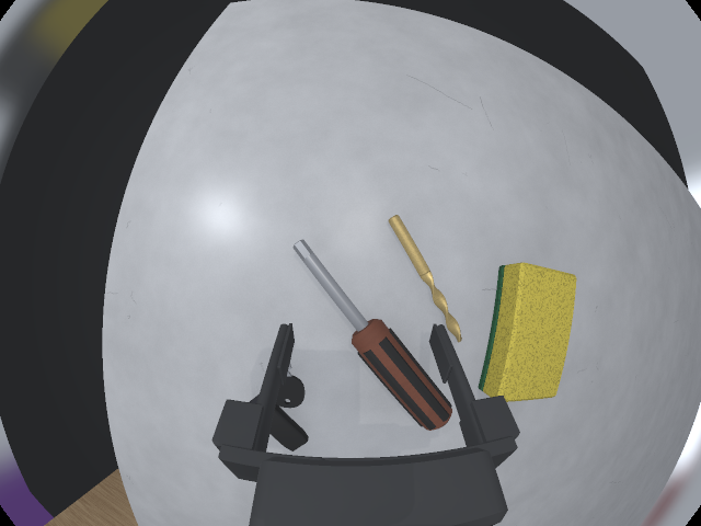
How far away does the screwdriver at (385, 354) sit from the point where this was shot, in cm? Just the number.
13.2
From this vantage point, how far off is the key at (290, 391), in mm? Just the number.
146
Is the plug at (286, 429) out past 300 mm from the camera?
No
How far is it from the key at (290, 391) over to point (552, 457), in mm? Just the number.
249
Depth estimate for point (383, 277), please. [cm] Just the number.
15.7
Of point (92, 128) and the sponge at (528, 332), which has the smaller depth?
sponge at (528, 332)
